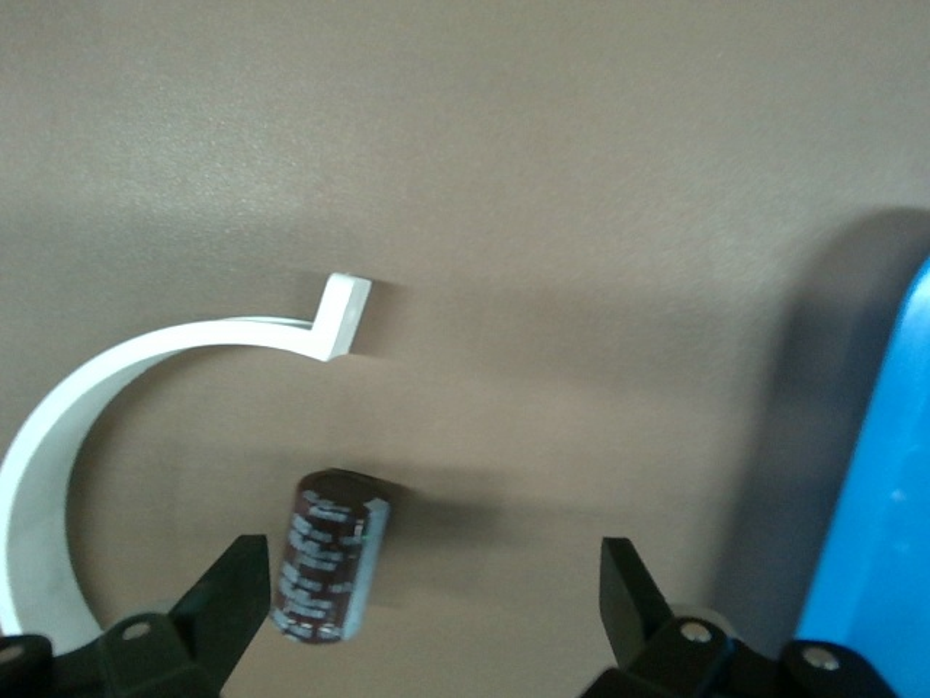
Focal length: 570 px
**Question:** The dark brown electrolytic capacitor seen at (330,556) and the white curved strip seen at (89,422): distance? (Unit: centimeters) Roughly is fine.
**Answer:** About 10 centimeters.

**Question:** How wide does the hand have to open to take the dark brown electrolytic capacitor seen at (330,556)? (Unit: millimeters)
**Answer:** About 29 millimeters.

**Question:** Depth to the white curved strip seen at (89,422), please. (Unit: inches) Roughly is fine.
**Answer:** About 7 inches.

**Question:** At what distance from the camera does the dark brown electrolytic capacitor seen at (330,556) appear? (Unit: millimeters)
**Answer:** About 167 millimeters.

